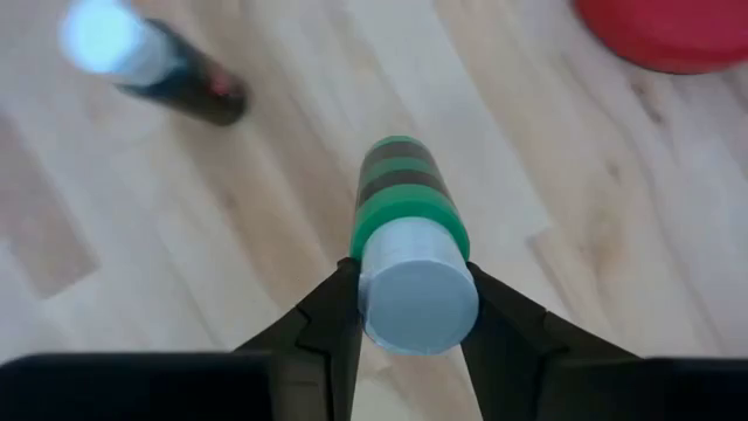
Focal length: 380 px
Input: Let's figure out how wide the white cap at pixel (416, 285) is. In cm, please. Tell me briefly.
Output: Best guess: 2.5 centimeters.
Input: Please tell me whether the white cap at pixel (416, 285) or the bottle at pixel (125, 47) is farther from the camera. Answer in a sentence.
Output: The bottle is the farther one.
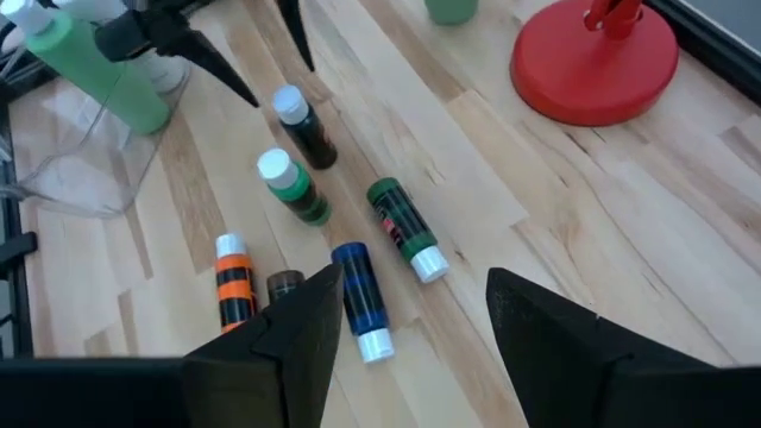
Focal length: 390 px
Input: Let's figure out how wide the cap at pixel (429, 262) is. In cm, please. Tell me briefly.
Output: Best guess: 2.6 centimeters.
